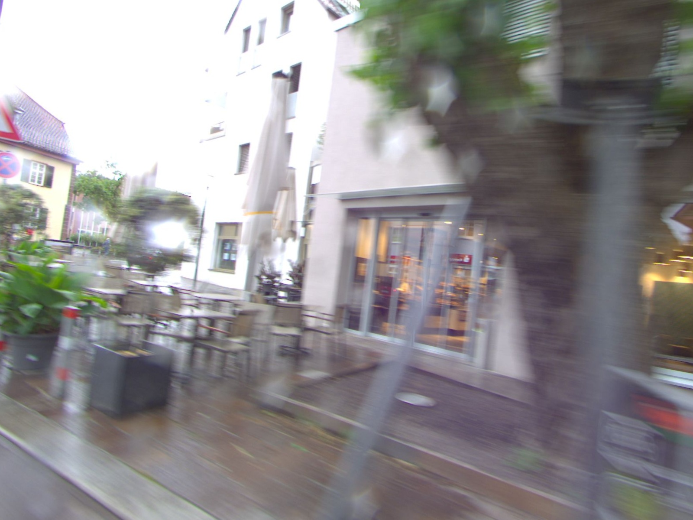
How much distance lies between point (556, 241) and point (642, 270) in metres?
0.57

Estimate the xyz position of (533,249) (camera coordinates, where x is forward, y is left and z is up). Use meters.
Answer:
(2.39, -1.07, 0.06)

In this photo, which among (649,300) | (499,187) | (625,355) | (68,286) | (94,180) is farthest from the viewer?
(94,180)

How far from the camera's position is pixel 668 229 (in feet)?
7.94

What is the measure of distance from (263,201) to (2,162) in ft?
26.1

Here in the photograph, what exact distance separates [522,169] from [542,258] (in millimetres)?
543

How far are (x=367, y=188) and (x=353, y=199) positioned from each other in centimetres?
41

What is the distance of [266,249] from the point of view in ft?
20.0

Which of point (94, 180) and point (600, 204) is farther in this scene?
point (94, 180)

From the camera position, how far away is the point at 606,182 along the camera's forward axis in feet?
6.71

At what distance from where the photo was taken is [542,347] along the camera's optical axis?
2.84 metres

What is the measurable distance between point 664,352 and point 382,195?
6.65 m

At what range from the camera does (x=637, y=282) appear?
2.37 meters

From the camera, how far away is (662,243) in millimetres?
2380

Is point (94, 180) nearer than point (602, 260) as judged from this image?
No

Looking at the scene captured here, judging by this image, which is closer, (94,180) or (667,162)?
(667,162)

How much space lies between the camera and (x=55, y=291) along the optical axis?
4.69 meters

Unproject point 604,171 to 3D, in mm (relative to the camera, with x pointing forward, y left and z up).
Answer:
(2061, -1288, 425)

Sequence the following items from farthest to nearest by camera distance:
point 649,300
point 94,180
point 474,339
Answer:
point 94,180 → point 474,339 → point 649,300

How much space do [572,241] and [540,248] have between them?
18 centimetres

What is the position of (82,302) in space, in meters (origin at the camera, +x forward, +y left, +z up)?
(4.97, 2.94, -0.46)

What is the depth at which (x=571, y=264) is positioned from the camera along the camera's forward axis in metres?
2.39

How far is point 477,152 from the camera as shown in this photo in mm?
2178
